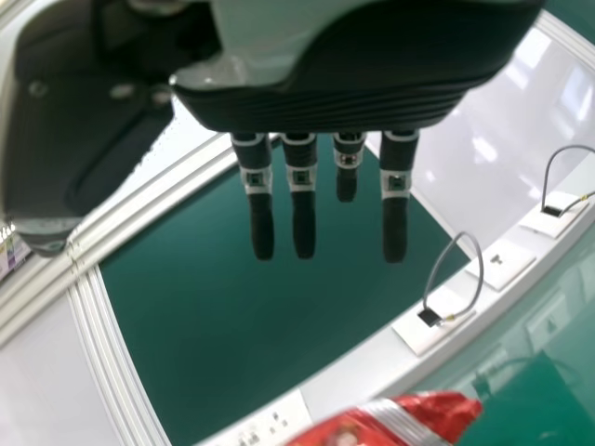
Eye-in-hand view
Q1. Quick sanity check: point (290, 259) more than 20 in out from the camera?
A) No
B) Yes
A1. B

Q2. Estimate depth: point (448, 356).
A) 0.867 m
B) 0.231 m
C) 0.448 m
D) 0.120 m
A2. C

